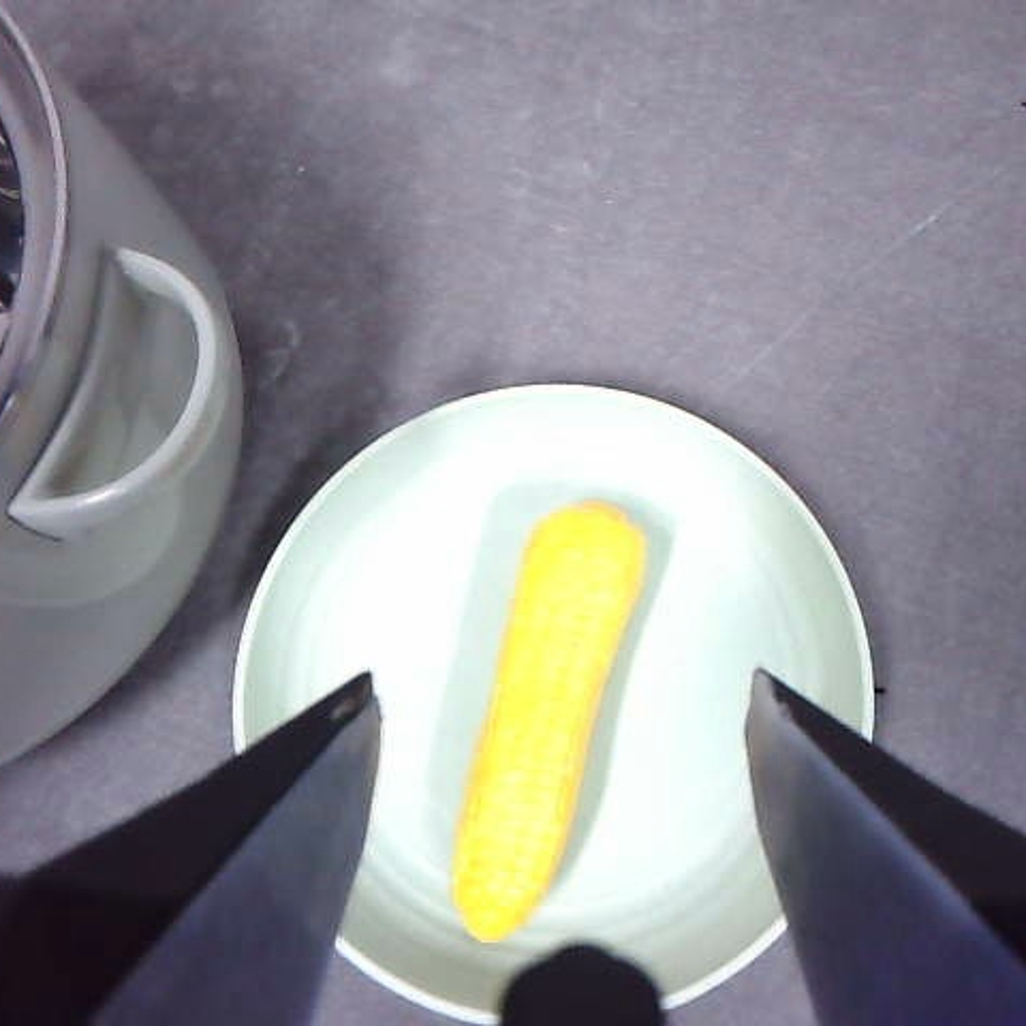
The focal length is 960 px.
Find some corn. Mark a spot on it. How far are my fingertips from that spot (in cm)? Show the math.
Where the fingertips would meet: at (565, 695), depth ≈ 13.4 cm
Corn: at (552, 704), depth ≈ 28.7 cm
Forward = object depth − fingertip depth = 28.7 − 13.4 = 15.3 cm
Right of the fingertips ≈ -0.4 cm
Down from the fingertips ≈ 3.2 cm
Distance = √(forward² + right² + down²) = √(15.3² + (-0.4)² + 3.2²) = 15.6 cm
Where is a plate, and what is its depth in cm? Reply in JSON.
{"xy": [783, 576], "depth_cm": 32.3}
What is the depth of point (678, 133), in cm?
39.2
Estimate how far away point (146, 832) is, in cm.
8.7
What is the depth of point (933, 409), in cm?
35.1
